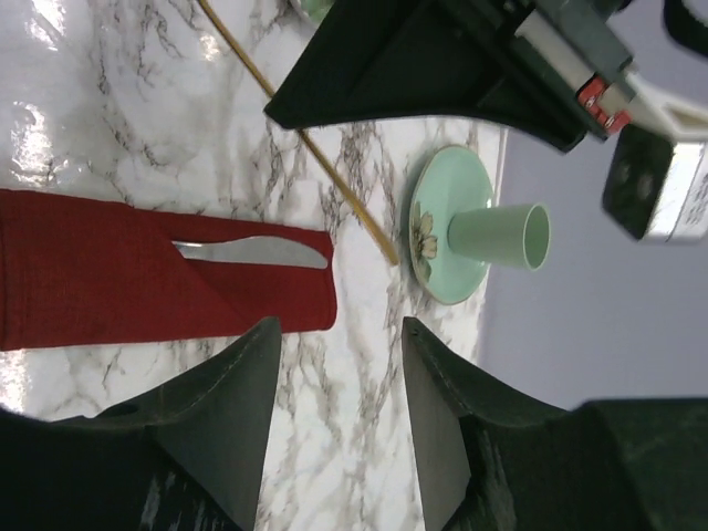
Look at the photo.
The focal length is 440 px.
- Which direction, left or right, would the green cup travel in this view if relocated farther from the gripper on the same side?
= right
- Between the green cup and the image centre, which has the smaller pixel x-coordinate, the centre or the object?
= the centre
